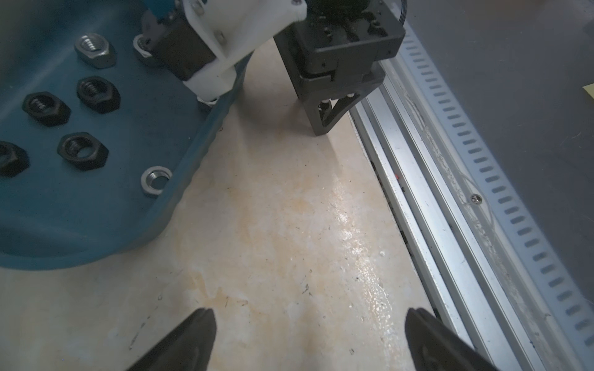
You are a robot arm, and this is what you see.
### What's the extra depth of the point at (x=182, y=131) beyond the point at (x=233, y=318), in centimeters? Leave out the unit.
4.9

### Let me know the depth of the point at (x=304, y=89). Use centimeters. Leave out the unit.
14.0

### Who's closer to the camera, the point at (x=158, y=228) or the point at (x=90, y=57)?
point at (x=158, y=228)

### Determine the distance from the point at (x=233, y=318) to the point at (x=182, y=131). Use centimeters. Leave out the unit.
16.5

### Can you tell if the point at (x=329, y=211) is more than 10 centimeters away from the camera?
yes

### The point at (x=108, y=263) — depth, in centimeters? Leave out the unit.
15.7

